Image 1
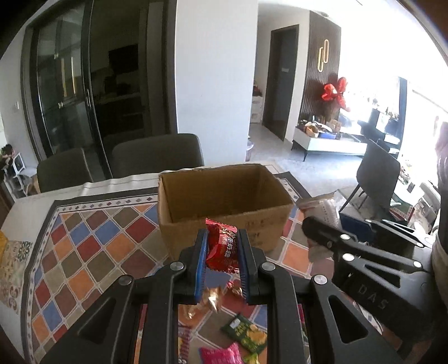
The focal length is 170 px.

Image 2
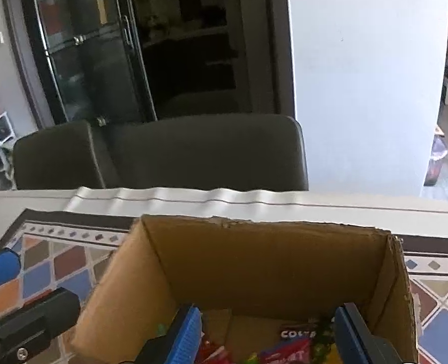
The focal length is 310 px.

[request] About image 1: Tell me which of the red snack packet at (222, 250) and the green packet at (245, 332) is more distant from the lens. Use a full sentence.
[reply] Of the red snack packet at (222, 250) and the green packet at (245, 332), the one with the larger depth is the green packet.
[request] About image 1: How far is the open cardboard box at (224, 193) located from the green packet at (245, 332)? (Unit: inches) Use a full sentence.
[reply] In the real scene, the open cardboard box at (224, 193) and the green packet at (245, 332) are separated by 12.1 inches, point to point.
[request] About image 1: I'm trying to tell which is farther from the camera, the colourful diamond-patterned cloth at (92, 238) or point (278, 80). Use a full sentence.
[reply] Between the colourful diamond-patterned cloth at (92, 238) and point (278, 80), the object deeper in the scene is point (278, 80).
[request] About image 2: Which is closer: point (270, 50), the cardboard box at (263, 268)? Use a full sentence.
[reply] Of the cardboard box at (263, 268) and point (270, 50), the one nearer the lens is the cardboard box at (263, 268).
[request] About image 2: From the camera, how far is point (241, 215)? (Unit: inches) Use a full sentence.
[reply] The distance from the camera to point (241, 215) is 19.8 inches.
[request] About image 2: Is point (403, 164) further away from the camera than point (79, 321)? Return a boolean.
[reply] True
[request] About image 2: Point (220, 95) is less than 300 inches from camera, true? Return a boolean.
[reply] True
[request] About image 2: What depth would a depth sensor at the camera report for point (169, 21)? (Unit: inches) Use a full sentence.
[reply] The camera's distance to point (169, 21) comes out to 122.5 inches.
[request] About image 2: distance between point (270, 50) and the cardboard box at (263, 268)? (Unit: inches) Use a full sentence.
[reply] As the crow flies, point (270, 50) to the cardboard box at (263, 268) is 45.1 inches.
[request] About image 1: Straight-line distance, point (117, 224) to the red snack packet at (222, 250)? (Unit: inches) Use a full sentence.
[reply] The distance of point (117, 224) from the red snack packet at (222, 250) is about 17.0 inches.
